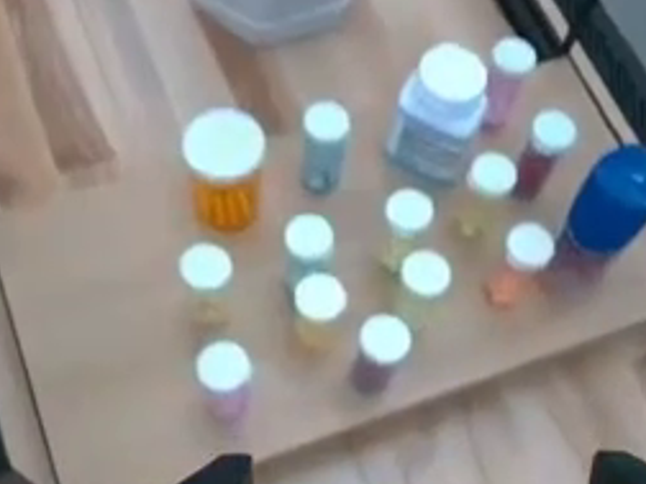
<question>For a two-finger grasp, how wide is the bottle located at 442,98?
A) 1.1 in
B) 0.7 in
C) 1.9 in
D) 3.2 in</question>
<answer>C</answer>
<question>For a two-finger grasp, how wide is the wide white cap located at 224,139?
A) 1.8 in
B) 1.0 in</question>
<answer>A</answer>
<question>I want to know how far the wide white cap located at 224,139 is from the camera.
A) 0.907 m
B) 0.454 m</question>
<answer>B</answer>
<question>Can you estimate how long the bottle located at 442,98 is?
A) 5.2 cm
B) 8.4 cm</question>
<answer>B</answer>
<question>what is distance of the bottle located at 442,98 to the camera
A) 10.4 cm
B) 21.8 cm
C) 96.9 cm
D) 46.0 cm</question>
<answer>D</answer>
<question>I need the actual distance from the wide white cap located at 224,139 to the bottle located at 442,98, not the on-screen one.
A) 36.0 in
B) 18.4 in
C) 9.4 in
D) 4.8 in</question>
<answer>D</answer>
